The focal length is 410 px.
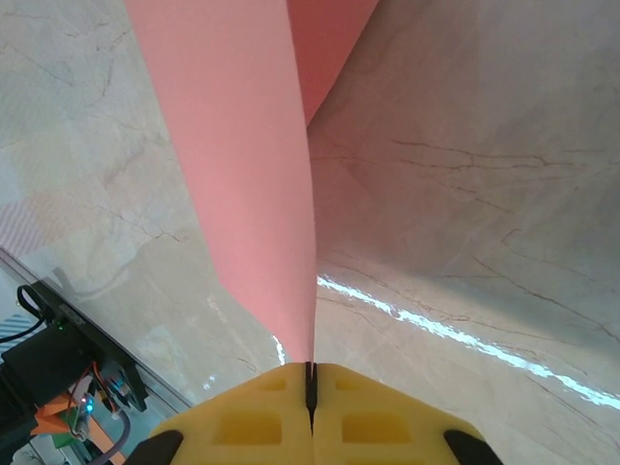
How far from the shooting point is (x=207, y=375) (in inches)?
9.64

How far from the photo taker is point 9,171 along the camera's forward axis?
1.045 ft

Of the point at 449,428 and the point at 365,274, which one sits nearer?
the point at 449,428

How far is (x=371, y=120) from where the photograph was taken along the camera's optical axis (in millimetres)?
94

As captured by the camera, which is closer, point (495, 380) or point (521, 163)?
point (521, 163)

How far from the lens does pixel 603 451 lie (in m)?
0.096

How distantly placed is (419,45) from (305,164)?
36mm

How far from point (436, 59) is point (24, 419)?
1.376 feet

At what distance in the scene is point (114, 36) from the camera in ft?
0.468

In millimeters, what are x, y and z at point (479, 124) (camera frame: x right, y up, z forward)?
(33, 21, 80)

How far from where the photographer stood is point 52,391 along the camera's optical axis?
37.0cm

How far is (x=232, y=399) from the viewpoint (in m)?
0.073

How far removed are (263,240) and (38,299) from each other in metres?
0.417

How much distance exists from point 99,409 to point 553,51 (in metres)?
0.513

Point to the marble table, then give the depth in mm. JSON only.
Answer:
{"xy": [478, 188], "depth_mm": 86}

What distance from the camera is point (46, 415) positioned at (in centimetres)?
38.2

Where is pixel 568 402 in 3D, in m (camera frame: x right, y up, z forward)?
(0.060, -0.040, 0.096)

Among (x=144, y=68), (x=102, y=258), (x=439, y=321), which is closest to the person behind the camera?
(x=439, y=321)
